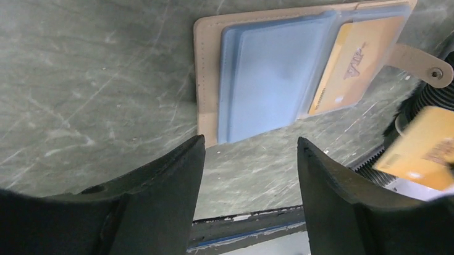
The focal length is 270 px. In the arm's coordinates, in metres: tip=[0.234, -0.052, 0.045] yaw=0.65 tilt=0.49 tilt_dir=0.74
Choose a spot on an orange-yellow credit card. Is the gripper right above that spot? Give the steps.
Orange-yellow credit card: pixel (446, 137)
Spot straight below the gripper: (229, 106)
Gap right in the image ≈ 0.114 m
Gap up in the image ≈ -0.012 m
Image right, in the arm's axes = (cos(yaw), sin(yaw)) = (cos(0.65), sin(0.65)) = (0.796, 0.605)
Image up, in the arm's axes = (-sin(yaw), cos(yaw)) = (-0.605, 0.796)
Move = gap right × image right + gap up × image up = 0.114 × (0.796, 0.605) + (-0.012) × (-0.605, 0.796) = (0.098, 0.059) m
Goal = tip + move = (0.234, -0.052) + (0.098, 0.059) = (0.332, 0.007) m
Distance to move = √(0.098² + 0.059²) = 0.114 m
Lined up (within 0.02 m)? 0.114 ≥ 0.02, so no
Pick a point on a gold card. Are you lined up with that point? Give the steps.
Gold card: pixel (364, 42)
Spot straight below the gripper: (229, 106)
Gap right in the image ≈ 0.102 m
Gap up in the image ≈ 0.017 m
Image right, in the arm's axes = (cos(yaw), sin(yaw)) = (cos(0.65), sin(0.65)) = (0.796, 0.605)
Image up, in the arm's axes = (-sin(yaw), cos(yaw)) = (-0.605, 0.796)
Move = gap right × image right + gap up × image up = 0.102 × (0.796, 0.605) + 0.017 × (-0.605, 0.796) = (0.071, 0.075) m
Goal = tip + move = (0.234, -0.052) + (0.071, 0.075) = (0.305, 0.023) m
Distance to move = √(0.071² + 0.075²) = 0.103 m
Lined up (within 0.02 m)? 0.103 ≥ 0.02, so no
